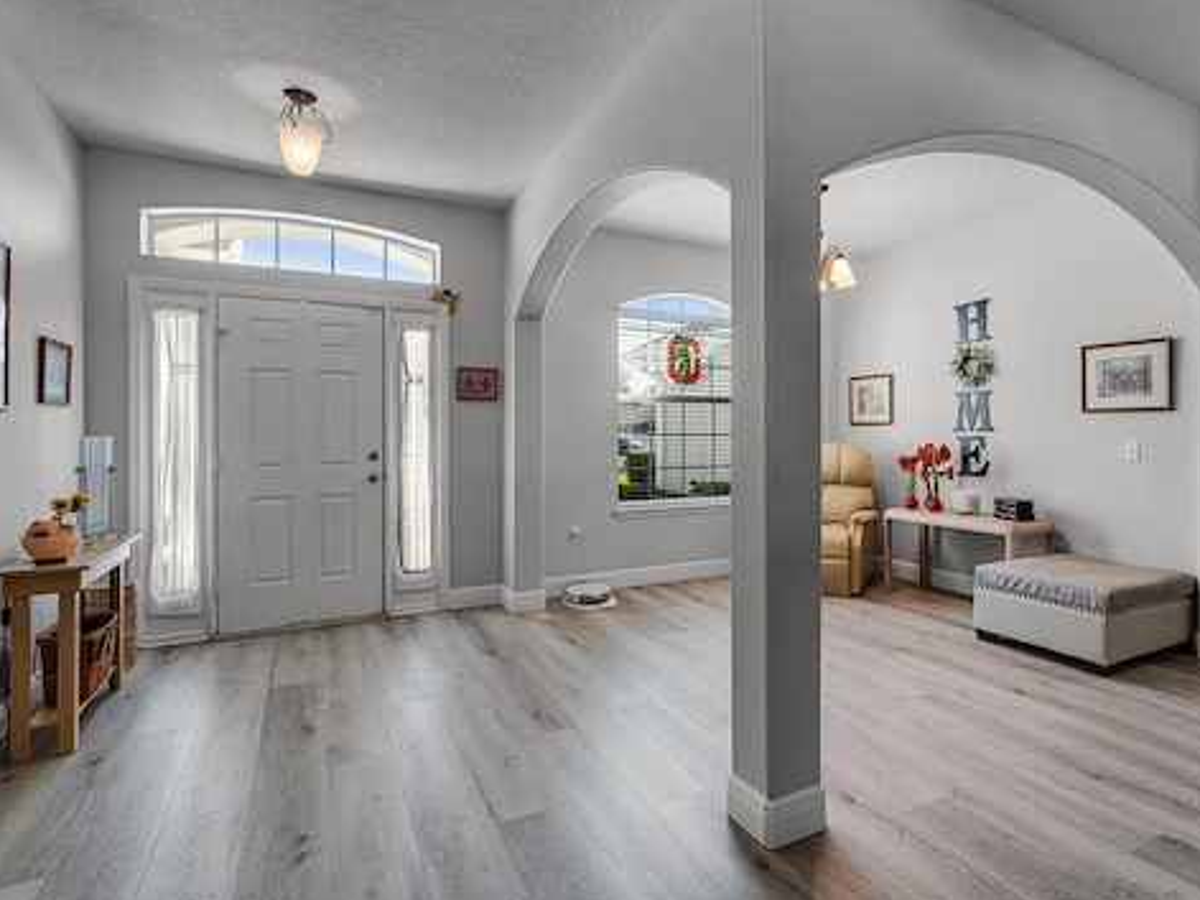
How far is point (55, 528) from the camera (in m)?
2.750
